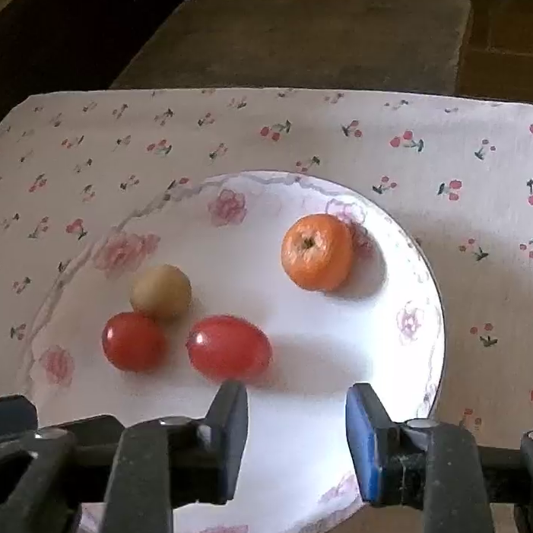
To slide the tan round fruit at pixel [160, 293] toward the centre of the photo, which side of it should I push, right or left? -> left
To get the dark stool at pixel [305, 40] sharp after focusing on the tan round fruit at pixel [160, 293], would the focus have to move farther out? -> yes
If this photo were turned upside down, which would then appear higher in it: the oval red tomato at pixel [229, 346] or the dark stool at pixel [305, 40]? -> the oval red tomato
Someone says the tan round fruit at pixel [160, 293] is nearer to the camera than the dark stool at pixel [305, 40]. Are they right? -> yes
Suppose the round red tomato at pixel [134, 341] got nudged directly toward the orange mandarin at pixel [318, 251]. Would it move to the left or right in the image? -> right
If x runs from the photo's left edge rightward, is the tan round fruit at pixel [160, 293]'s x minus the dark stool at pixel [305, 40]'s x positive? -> no
